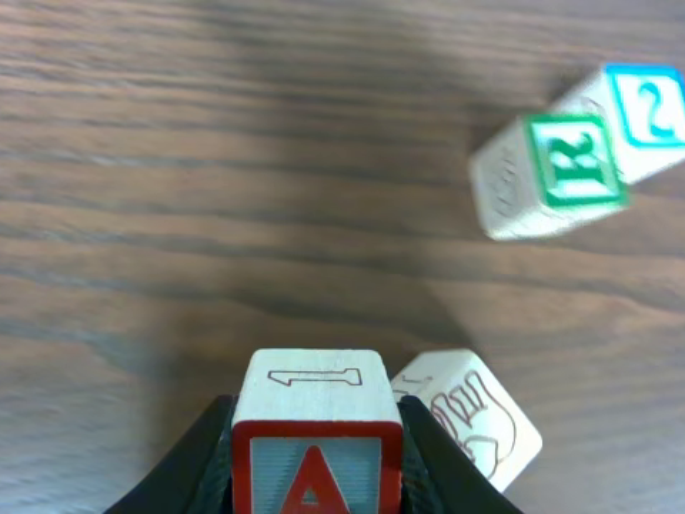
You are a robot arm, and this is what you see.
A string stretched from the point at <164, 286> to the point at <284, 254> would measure 36 millimeters.
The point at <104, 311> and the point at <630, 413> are 171 millimeters apart.
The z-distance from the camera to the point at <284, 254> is 141 millimeters.
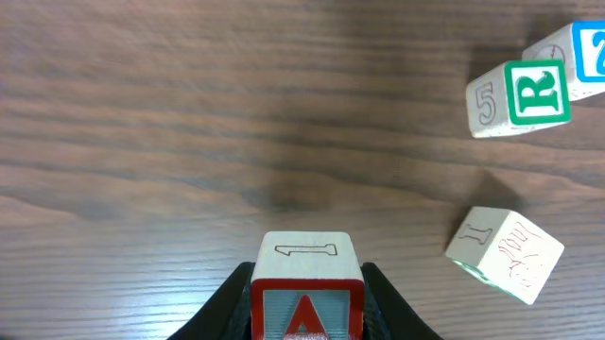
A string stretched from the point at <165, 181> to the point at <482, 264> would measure 151 millimeters.
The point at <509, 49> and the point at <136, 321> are 243 millimeters apart.
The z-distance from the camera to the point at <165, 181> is 153 millimeters.
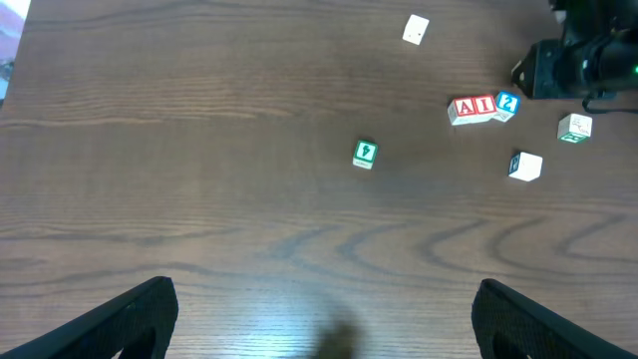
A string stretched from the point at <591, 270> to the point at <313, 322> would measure 390 millimeters.
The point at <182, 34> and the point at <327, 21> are 262 millimeters apart.
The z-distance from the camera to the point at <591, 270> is 441 millimeters.
